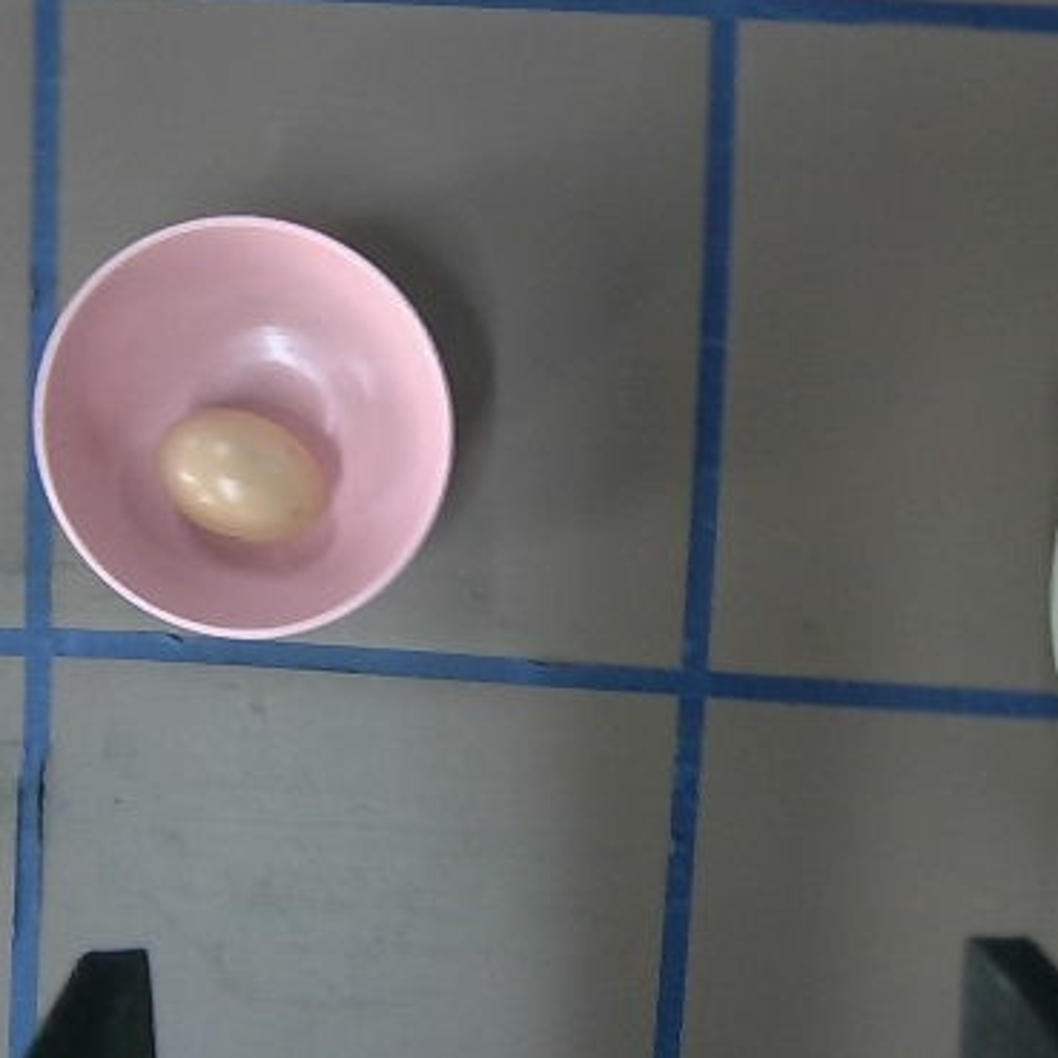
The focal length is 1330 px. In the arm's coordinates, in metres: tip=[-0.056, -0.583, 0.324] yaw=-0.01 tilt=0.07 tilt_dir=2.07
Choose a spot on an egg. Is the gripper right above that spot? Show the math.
Egg: at (239, 468)
Spot straight below the gripper: (508, 616)
Error right in the picture ~ -0.092 m
Error up in the picture ~ 0.056 m
Picture right, in the arm's axes = (cos(yaw), sin(yaw)) = (cos(-0.01), sin(-0.01)) = (1.000, -0.010)
Picture up, in the arm's axes = (-sin(yaw), cos(yaw)) = (0.010, 1.000)
Move = error right * picture right + error up * picture up = -0.092 * (1.000, -0.010) + 0.056 * (0.010, 1.000) = (-0.091, 0.057) m
Target = tip + move = (-0.056, -0.583) + (-0.091, 0.057) = (-0.147, -0.526) m
Distance to move = sqrt((-0.091)**2 + 0.057**2) = 0.107 m
Lined up (within 0.02 m)? 0.107 >= 0.02, so no
